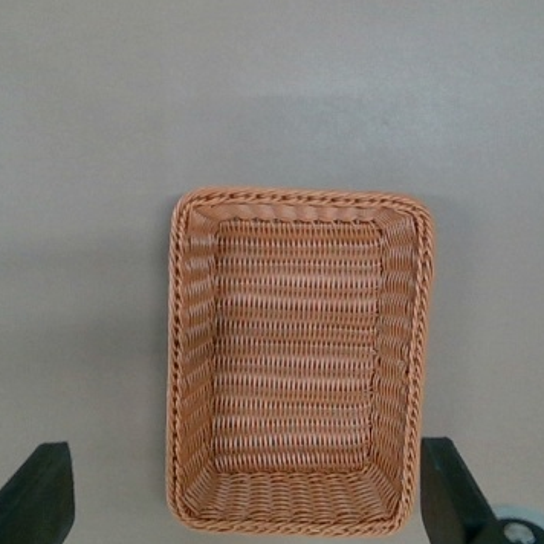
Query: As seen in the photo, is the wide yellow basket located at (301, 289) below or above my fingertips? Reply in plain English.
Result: In the photo, the wide yellow basket located at (301, 289) is above the fingertips.
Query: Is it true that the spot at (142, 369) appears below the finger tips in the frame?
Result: No.
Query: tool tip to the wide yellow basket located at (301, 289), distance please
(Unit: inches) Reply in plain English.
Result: The gap is 17.7 inches.
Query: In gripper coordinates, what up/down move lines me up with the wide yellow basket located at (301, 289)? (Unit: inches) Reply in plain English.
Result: Go 1.9 inches down.
